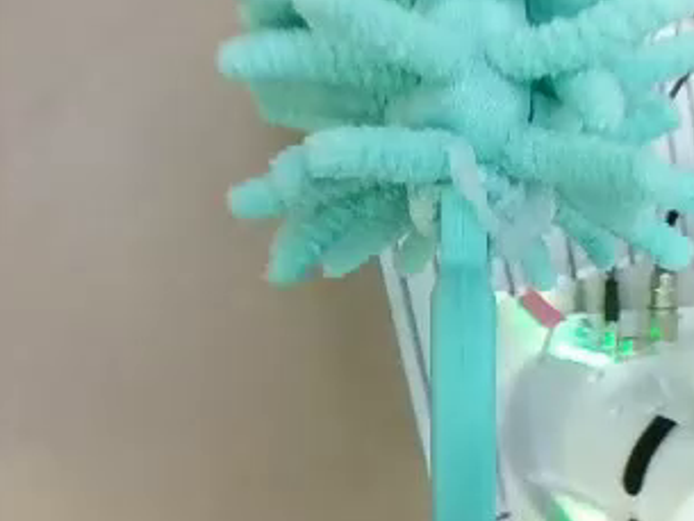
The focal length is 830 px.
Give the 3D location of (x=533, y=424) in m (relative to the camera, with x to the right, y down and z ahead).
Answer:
(0.152, 0.132, 0.651)

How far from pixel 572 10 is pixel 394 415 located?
433 mm

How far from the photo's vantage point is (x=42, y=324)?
46.7 centimetres

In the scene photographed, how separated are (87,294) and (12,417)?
8.8cm

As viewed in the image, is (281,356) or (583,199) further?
(281,356)

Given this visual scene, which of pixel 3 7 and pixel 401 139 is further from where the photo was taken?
pixel 3 7

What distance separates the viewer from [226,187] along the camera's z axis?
0.485 meters

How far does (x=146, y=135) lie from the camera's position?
47.2cm

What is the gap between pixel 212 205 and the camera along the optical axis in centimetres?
48.4

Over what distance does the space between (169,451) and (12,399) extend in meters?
0.102

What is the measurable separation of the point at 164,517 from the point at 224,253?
16.8cm

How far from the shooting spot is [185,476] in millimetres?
492

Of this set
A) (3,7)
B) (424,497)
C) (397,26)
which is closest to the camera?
(397,26)

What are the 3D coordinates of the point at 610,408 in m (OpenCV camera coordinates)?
(0.189, 0.104, 0.563)

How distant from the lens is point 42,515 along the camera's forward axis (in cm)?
47.3

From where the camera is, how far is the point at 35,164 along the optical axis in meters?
0.460

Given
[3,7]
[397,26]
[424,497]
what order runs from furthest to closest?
[424,497] → [3,7] → [397,26]

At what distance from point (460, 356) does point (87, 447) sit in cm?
41.9

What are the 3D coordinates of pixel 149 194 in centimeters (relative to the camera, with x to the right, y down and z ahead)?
(-11.6, -4.0, 47.6)

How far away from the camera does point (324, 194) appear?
0.374ft

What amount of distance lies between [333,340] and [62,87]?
0.224 metres

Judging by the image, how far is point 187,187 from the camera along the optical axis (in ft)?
1.575

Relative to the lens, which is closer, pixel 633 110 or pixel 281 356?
pixel 633 110
